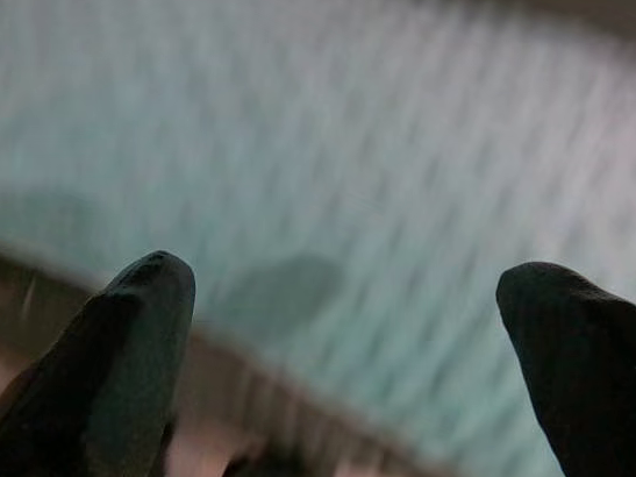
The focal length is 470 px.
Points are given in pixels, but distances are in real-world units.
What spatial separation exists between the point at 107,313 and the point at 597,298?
0.080 meters

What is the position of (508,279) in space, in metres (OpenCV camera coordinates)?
(0.043, 0.009, 0.107)

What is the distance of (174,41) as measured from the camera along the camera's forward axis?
18.2 centimetres

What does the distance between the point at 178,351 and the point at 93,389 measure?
0.123 feet

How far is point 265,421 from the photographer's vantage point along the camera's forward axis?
0.870 ft

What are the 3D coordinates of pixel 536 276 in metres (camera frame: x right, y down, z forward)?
(0.045, 0.008, 0.097)

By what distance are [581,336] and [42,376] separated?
0.080m

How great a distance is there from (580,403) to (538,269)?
31 mm

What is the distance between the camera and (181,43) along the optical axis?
18.2 centimetres

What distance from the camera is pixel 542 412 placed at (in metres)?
0.089

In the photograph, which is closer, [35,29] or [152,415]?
[152,415]

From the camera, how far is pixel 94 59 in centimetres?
17.8

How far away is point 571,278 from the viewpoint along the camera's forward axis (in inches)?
3.61

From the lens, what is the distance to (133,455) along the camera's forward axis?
7.2 cm

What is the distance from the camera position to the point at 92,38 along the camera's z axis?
0.594 ft

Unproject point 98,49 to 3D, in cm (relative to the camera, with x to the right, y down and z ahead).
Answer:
(-8.4, -7.2, 17.9)

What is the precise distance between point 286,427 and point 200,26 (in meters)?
0.204

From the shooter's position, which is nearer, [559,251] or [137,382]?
[137,382]

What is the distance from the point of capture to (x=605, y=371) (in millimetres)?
70

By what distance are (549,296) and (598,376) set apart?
1.9 cm
